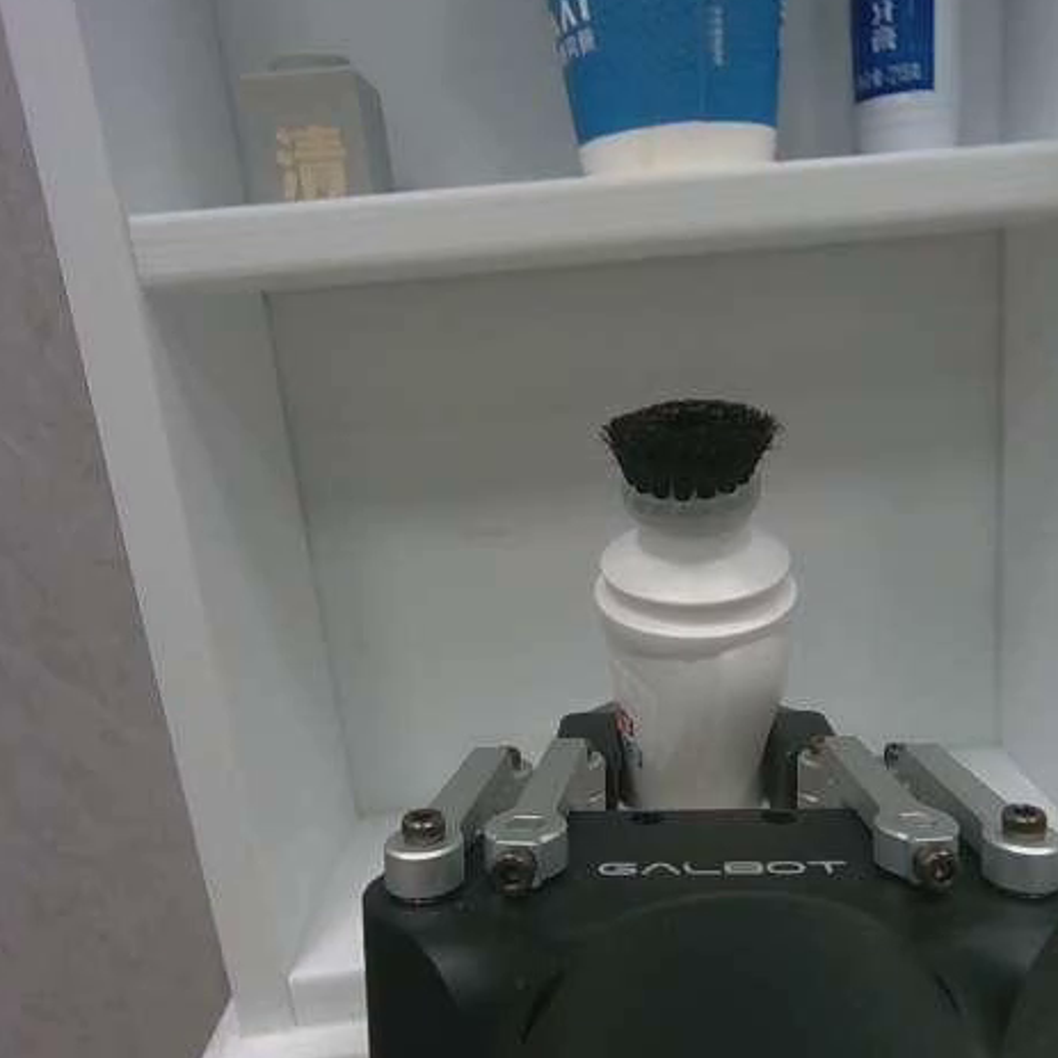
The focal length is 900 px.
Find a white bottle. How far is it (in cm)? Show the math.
Pixel: (903, 5)
Endpoints: (855, 59), (958, 59)
Apparent size = 958 − 855 = 103 px
Physical size ≈ 3.2 cm
Distance = focal length × physical size / apparent size = 900 × 3.2 / 103 = 28.0 cm
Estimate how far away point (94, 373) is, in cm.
22.8
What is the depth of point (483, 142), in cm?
31.3
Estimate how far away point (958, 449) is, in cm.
34.9
